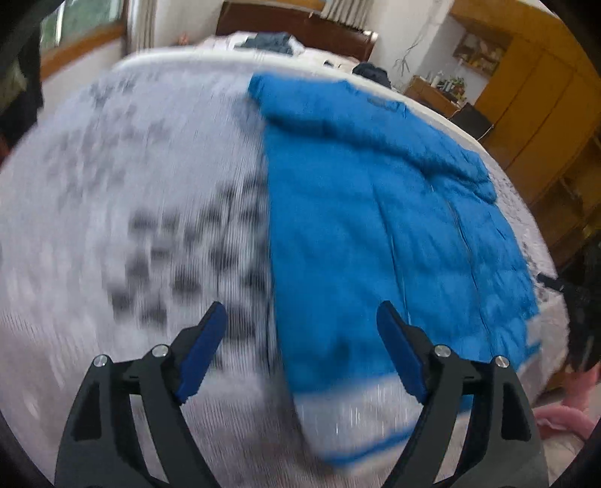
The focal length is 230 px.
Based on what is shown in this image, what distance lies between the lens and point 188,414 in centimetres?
9.8

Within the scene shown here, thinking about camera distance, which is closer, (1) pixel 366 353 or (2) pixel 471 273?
(1) pixel 366 353

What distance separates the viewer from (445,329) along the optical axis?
161 millimetres

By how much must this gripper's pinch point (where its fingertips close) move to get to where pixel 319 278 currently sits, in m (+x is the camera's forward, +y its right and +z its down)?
(0.023, 0.012, -0.013)

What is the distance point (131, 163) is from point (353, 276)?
9.35 inches

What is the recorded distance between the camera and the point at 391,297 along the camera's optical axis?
16.1cm

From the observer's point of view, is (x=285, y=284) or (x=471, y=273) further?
(x=471, y=273)

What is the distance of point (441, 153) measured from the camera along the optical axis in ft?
1.03

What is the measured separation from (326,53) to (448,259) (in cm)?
261.6

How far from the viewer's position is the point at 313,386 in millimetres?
118

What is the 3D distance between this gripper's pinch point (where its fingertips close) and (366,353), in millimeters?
54

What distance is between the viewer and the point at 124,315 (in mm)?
114

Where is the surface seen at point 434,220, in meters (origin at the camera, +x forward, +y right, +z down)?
(0.224, 0.147, -0.029)

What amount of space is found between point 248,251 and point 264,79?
26.2cm

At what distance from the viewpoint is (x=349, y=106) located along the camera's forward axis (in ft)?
0.94

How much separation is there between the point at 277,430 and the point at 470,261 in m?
0.26

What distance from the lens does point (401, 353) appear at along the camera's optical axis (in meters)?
0.08

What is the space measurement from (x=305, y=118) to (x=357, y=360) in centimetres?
24.5

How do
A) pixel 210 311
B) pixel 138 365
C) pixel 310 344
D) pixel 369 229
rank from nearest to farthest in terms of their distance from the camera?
pixel 138 365, pixel 210 311, pixel 310 344, pixel 369 229

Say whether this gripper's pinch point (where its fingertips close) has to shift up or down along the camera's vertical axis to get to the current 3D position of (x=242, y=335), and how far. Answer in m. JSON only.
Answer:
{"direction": "down", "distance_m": 0.022}

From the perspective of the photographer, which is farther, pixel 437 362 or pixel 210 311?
pixel 210 311

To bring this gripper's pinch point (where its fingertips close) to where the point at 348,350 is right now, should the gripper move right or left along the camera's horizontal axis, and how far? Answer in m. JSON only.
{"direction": "right", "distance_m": 0.030}

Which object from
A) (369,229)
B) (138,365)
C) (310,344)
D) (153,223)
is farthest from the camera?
(369,229)

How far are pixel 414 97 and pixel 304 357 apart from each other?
122.42 inches

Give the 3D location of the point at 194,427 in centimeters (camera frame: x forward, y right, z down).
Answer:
(9.5, -6.4, 10.8)

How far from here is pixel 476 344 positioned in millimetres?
161

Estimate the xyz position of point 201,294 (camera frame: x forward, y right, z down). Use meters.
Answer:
(0.142, -0.066, 0.032)
